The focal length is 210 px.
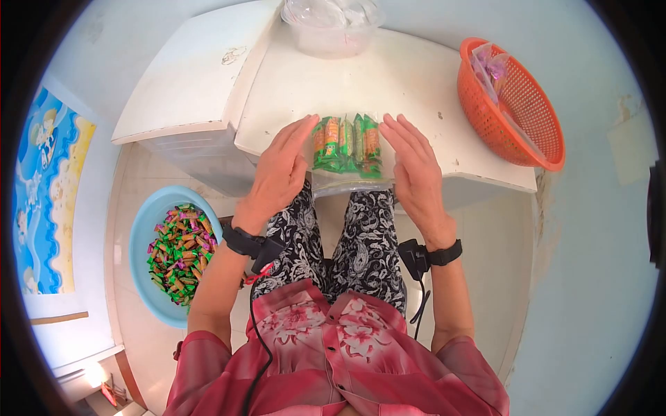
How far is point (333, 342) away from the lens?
28.1 centimetres

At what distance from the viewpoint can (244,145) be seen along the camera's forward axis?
34.7 centimetres

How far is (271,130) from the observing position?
1.148 ft

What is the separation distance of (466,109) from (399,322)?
50.8 cm

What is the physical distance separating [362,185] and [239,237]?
7.69 inches

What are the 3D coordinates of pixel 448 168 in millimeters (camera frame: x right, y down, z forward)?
(213, -92, 376)

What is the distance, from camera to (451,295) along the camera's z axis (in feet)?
0.984

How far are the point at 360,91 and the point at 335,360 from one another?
472 millimetres

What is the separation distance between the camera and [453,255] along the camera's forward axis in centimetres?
28.9

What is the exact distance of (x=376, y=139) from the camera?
326mm

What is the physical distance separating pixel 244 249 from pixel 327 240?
2.395ft

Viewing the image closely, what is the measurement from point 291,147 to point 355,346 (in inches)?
12.09

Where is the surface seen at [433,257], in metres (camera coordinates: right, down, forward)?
(0.145, 0.065, 0.303)

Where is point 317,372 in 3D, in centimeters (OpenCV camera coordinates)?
(-2.7, 19.1, 20.7)

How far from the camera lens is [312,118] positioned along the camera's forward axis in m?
0.285

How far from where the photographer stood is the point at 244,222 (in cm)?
29.2

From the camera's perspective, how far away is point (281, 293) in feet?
1.425
